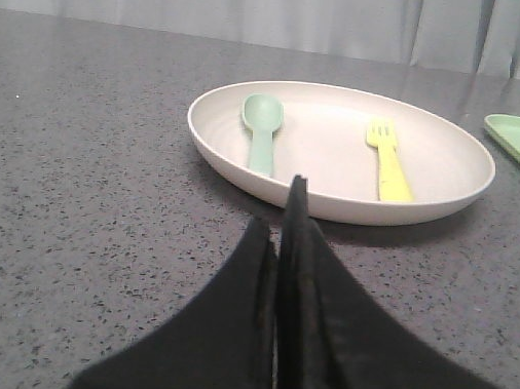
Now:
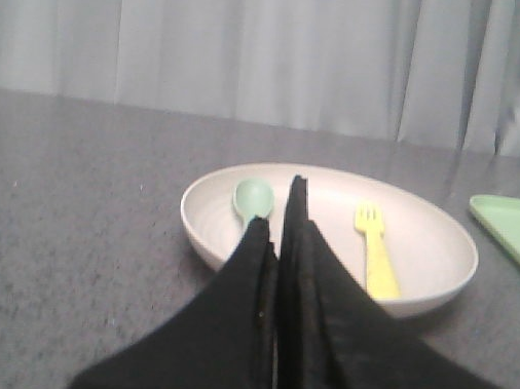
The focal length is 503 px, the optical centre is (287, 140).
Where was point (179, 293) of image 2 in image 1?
[189, 198]
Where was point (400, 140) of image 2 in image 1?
[413, 63]
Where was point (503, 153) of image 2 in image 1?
[519, 77]
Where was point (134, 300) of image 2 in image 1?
[143, 203]
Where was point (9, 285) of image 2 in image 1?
[15, 189]
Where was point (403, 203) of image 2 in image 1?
[417, 119]
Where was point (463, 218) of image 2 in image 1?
[479, 135]
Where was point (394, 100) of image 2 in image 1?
[407, 21]
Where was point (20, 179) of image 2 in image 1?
[22, 92]
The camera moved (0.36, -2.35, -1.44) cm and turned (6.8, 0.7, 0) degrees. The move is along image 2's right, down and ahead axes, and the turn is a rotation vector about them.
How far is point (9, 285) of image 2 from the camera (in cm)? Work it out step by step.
Same point in image 1: (15, 189)
Lens distortion: small
With the camera's turn undone = (15, 189) rotated by (-6.8, -0.7, 0) degrees = (2, 251)
Disparity in y = 251 - 285 = -34 px
Pixels from centre = 251 - 140 = 111 px
Depth = (focal length * move down - pixels from centre * move ahead) / disparity = (503 * (-2.35) - 111 * (-1.44)) / (-34) = (-1182.05 - (-159.84)) / (-34) = -1022.21 / (-34) = 30.1 cm
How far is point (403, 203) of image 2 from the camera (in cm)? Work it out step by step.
Same point in image 1: (417, 119)
Lens distortion: small
With the camera's turn undone = (417, 119) rotated by (-6.8, -0.7, 0) degrees = (411, 179)
Disparity in y = 179 - 203 = -24 px
Pixels from centre = 179 - 140 = 39 px
Depth = (focal length * move down - pixels from centre * move ahead) / disparity = (503 * (-2.35) - 39 * (-1.44)) / (-24) = (-1182.05 - (-56.16)) / (-24) = -1125.89 / (-24) = 46.9 cm
